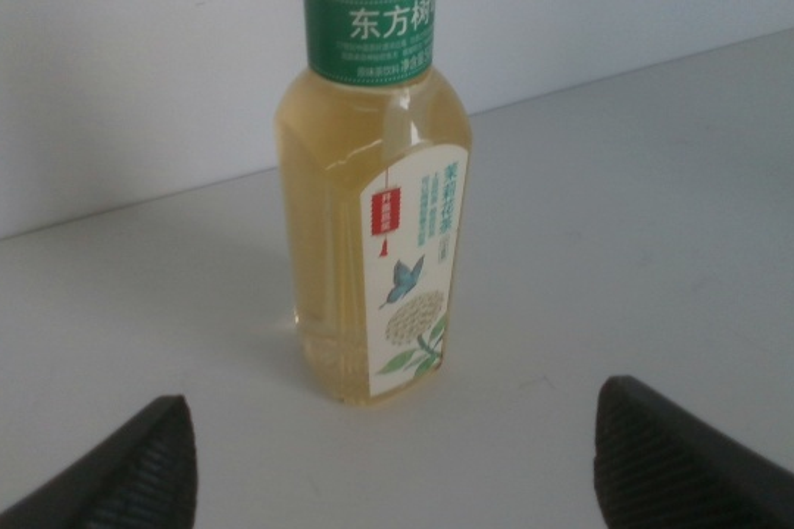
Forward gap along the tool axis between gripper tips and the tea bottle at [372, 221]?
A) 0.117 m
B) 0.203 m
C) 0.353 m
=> A)
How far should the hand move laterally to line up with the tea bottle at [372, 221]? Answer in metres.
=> left 0.006 m
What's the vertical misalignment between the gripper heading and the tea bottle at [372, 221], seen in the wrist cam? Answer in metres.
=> up 0.004 m
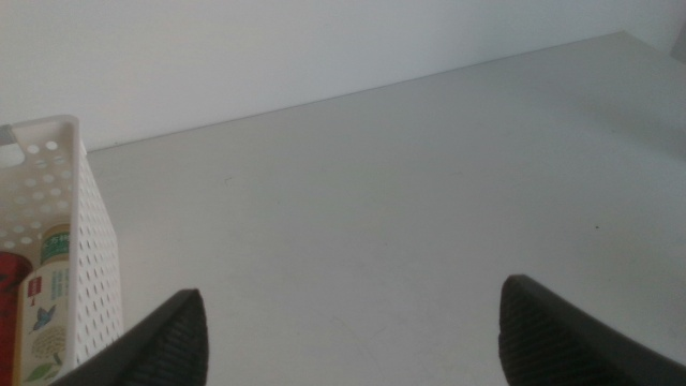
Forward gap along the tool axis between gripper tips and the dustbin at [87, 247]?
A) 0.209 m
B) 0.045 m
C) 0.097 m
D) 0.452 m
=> A)
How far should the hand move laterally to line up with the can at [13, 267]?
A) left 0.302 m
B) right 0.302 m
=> A)
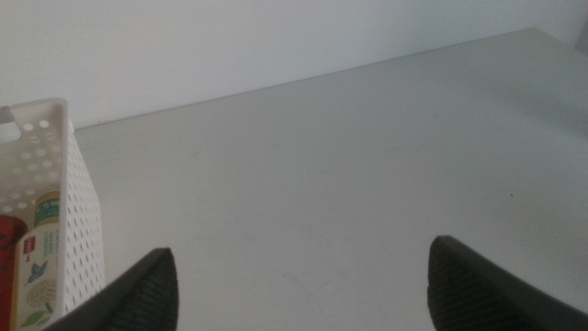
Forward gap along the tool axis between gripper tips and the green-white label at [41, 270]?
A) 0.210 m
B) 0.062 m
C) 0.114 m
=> A)
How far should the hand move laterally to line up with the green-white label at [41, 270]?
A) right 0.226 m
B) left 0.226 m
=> B)
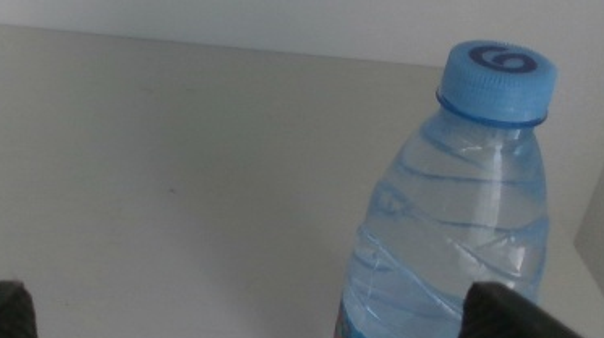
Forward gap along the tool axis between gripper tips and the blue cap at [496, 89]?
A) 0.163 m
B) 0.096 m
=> B)
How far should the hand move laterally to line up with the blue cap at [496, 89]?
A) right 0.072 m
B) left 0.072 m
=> A)
